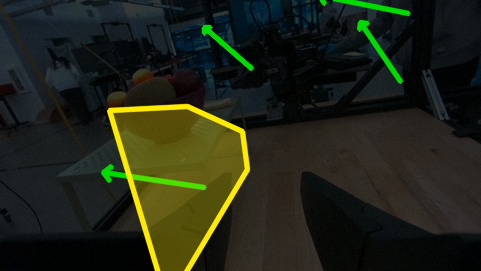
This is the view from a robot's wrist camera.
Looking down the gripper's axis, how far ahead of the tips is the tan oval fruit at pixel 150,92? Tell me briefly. 22.9 cm or so.
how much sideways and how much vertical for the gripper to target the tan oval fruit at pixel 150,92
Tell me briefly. Approximately 13.4 cm left and 0.2 cm up.
